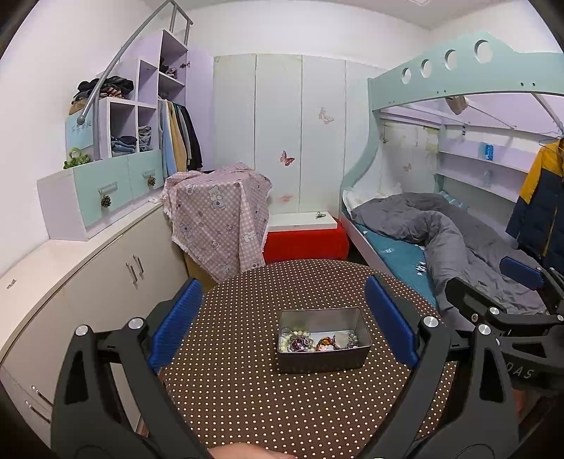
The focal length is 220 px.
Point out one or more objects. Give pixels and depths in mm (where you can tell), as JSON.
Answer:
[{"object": "brown polka-dot cloth", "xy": [247, 388], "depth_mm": 261}, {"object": "open grey metal tin", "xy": [323, 358], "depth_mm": 272}, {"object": "grey duvet", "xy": [458, 244], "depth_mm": 819}, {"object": "white board", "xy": [296, 221], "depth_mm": 1777}, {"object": "low cabinet", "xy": [88, 268]}, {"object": "cloth-covered box", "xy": [219, 215], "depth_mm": 1178}]

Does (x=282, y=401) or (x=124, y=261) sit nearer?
(x=282, y=401)

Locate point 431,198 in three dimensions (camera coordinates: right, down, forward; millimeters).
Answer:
(1255, -174, 1526)

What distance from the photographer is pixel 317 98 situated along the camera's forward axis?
1625mm

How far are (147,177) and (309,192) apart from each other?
1330 millimetres

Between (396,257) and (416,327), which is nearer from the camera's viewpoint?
(416,327)

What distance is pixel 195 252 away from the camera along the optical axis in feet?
4.054

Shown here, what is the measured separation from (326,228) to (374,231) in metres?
0.398

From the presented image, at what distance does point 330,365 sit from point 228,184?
1.019m

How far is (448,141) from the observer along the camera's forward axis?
1639mm

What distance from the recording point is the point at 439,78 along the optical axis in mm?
737

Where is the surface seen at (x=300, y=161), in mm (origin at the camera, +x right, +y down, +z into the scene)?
(151, -493, 1818)

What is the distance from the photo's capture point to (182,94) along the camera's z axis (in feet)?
4.718

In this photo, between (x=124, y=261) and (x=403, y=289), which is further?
(x=124, y=261)

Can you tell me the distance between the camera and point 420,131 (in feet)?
5.687

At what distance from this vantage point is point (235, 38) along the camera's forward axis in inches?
54.08

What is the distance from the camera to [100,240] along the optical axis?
60.2 centimetres

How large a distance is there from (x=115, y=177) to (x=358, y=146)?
71.72 inches
